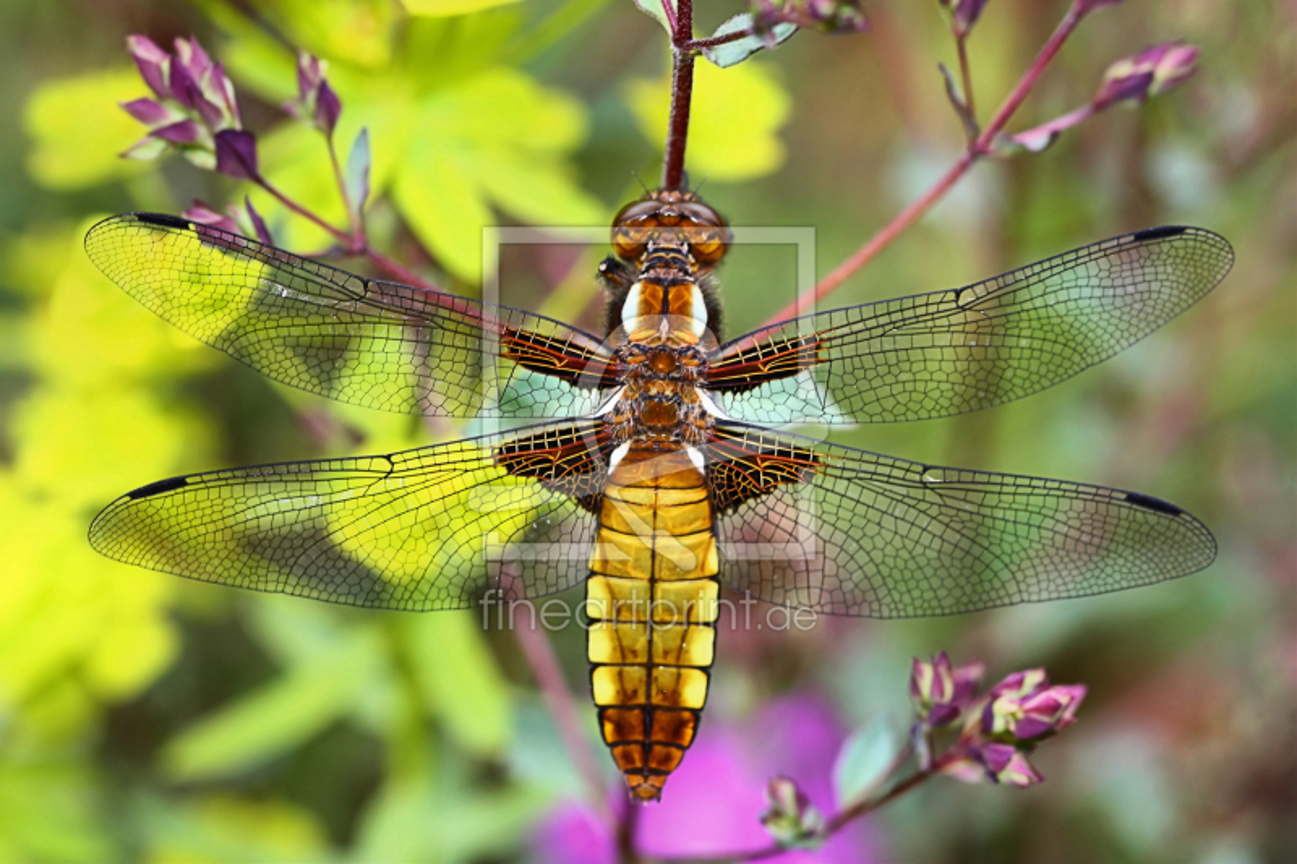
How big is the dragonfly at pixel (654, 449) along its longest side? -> Probably 71 mm.
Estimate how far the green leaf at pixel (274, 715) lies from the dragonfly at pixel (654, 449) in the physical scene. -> Estimated: 44 mm.
